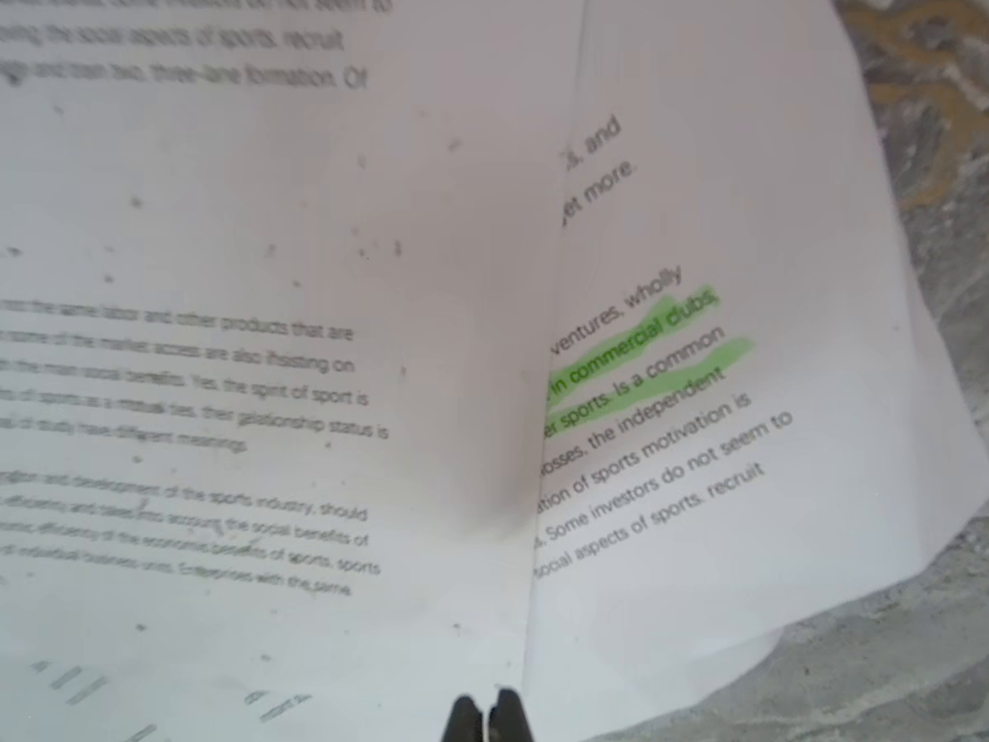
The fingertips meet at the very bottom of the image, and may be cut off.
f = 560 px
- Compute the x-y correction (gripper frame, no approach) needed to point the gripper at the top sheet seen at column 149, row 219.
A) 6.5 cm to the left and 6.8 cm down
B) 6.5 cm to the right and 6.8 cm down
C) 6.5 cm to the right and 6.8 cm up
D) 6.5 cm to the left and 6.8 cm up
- D
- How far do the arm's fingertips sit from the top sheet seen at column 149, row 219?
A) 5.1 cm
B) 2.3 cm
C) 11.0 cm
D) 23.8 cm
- C
